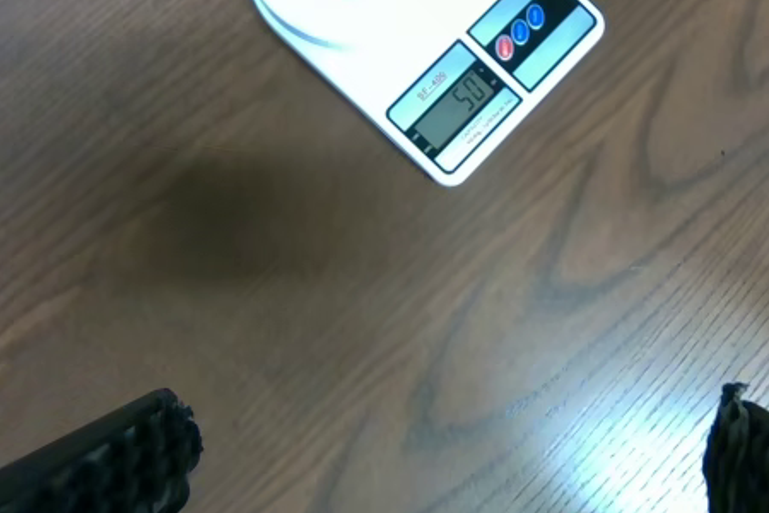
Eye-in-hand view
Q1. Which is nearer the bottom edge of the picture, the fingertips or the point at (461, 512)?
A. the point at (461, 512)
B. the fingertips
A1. A. the point at (461, 512)

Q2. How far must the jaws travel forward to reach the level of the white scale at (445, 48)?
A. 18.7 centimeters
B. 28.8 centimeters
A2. B. 28.8 centimeters

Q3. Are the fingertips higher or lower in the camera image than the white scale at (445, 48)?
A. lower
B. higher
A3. A. lower

